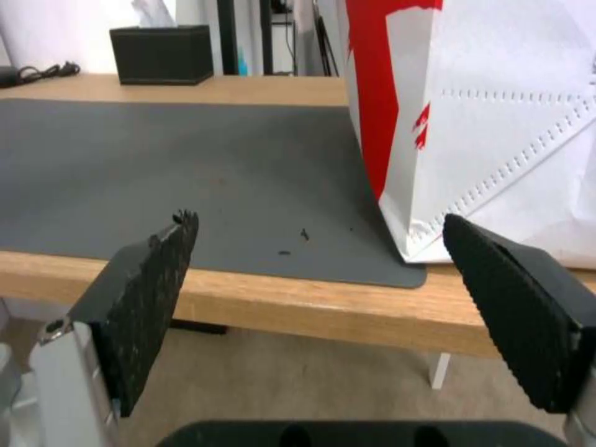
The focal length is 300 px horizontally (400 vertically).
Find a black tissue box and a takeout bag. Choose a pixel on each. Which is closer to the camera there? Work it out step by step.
Black tissue box: at (171, 56), depth ≈ 72.0 cm
Takeout bag: at (472, 94), depth ≈ 19.3 cm
Comparison: 19.3 < 72.0
Closer: takeout bag
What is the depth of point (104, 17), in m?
0.827
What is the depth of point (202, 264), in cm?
24.1
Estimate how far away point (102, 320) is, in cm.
6.9
